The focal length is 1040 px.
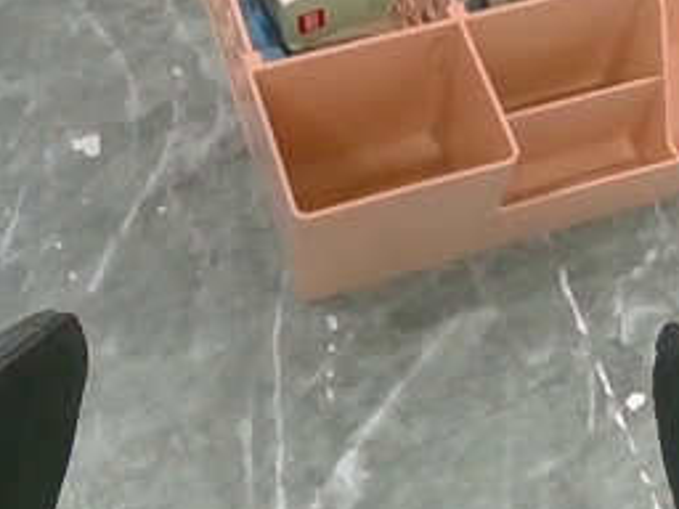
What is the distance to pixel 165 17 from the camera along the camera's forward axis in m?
0.49

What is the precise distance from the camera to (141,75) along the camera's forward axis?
475 millimetres

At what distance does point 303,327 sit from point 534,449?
106mm

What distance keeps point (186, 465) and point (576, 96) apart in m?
0.23

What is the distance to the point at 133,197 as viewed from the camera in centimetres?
45.3

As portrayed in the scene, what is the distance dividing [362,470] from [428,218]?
10.3 centimetres

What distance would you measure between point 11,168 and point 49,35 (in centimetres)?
6.9

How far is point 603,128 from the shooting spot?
43.9cm

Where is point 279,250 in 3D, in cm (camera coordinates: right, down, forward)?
(-2.5, -0.2, 44.5)

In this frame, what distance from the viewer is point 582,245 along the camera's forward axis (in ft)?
1.47

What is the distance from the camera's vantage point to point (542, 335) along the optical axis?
43.4cm

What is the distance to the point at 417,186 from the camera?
1.192 feet

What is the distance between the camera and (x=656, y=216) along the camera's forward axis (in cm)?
45.6

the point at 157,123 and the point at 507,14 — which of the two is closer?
the point at 507,14

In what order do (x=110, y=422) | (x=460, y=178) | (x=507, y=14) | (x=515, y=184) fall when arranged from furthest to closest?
(x=515, y=184)
(x=110, y=422)
(x=507, y=14)
(x=460, y=178)

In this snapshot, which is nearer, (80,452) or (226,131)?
(80,452)

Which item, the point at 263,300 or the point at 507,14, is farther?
the point at 263,300

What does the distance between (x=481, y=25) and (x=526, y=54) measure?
35 mm

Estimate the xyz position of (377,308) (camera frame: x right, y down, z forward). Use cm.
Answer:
(1.6, 2.2, 43.7)

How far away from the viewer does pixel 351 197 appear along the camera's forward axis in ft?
1.47

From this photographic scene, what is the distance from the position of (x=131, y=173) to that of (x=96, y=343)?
7.8 cm

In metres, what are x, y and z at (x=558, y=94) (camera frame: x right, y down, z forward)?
(0.096, -0.070, 0.450)

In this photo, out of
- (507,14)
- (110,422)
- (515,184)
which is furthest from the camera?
(515,184)
